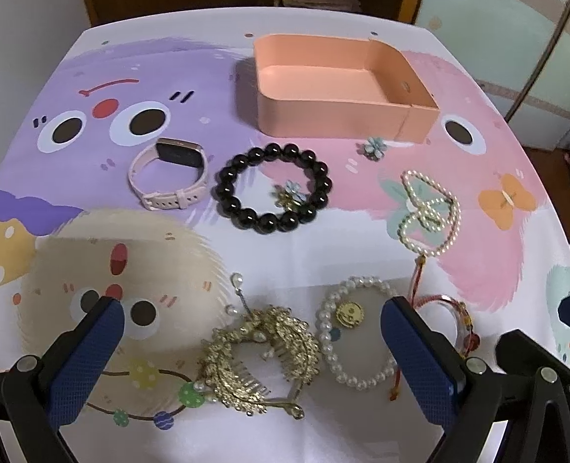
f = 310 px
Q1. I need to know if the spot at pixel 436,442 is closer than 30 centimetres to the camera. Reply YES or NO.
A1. YES

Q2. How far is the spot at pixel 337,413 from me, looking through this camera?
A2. 17.2 centimetres

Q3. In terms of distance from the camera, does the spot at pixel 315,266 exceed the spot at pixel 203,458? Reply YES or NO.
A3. YES

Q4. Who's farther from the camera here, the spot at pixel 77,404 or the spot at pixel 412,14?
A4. the spot at pixel 412,14

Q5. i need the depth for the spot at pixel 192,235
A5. 22.1 centimetres

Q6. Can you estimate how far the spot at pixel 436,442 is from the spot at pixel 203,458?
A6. 16.2 centimetres

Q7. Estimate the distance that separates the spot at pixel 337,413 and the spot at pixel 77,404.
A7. 15.9 centimetres

